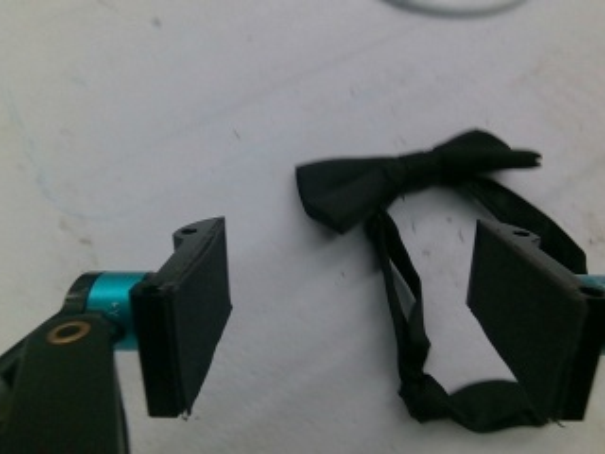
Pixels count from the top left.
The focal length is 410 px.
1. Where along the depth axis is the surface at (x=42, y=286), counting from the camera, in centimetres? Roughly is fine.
Close to 17 cm.
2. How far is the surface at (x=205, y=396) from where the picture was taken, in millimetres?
Its depth is about 151 mm.
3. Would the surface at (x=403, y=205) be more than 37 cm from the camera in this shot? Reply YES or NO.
NO
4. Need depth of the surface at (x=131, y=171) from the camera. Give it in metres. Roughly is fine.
Roughly 0.20 m.
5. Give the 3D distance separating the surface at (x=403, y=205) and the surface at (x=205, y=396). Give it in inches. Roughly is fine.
That's roughly 5 in.
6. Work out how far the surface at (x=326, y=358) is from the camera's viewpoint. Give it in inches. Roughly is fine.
It's roughly 6 in from the lens.
